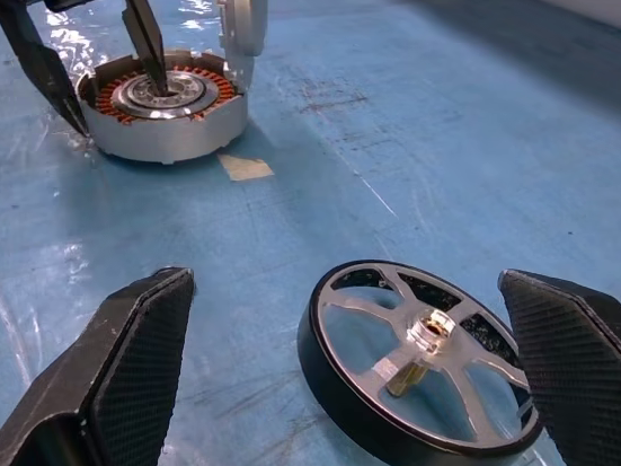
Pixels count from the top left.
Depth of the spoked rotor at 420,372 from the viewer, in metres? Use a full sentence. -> The camera sees the spoked rotor at 420,372 at a depth of 0.154m.
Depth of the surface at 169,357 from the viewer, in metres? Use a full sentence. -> The camera sees the surface at 169,357 at a depth of 0.085m.
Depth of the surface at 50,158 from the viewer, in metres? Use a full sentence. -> The camera sees the surface at 50,158 at a depth of 0.251m.
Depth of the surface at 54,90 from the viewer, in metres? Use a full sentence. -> The camera sees the surface at 54,90 at a depth of 0.233m.
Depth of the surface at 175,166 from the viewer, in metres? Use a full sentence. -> The camera sees the surface at 175,166 at a depth of 0.253m.
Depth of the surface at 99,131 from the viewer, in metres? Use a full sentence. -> The camera sees the surface at 99,131 at a depth of 0.237m.
